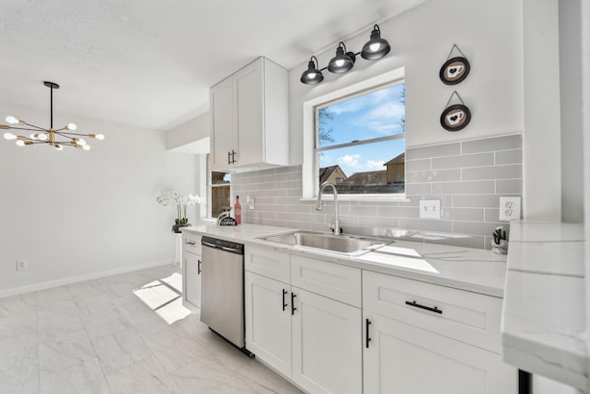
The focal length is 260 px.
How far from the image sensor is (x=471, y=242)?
1.52 m

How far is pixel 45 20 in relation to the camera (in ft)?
5.95

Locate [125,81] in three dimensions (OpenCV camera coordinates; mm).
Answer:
(-1772, -1209, 2757)

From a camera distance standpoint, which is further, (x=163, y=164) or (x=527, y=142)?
(x=163, y=164)

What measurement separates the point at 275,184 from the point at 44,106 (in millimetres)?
3284

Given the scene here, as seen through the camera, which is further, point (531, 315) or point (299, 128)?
point (299, 128)

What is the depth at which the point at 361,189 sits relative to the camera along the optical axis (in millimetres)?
2190

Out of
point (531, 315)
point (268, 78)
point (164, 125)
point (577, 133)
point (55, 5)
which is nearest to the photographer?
point (531, 315)

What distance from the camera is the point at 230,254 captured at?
2.06 metres

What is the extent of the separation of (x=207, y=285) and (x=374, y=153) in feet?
5.94

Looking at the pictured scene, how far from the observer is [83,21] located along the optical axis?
184cm

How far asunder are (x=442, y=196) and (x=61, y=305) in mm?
4022

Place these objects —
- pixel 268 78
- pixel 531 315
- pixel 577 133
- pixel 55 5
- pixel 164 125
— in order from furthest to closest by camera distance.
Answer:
pixel 164 125 > pixel 268 78 > pixel 55 5 > pixel 577 133 > pixel 531 315

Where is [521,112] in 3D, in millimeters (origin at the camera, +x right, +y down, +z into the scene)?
(1161, -435, 1365)

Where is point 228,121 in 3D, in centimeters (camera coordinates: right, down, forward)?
(-68, -77, 270)

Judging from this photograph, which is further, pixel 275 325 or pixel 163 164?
pixel 163 164

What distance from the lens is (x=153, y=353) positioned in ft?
6.99

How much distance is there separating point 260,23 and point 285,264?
5.59ft

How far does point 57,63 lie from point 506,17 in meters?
3.39

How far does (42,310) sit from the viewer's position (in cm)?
290

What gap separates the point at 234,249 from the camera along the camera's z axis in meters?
2.03

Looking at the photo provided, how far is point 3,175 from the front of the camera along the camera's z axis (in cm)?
326

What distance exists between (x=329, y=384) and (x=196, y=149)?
4.14 metres
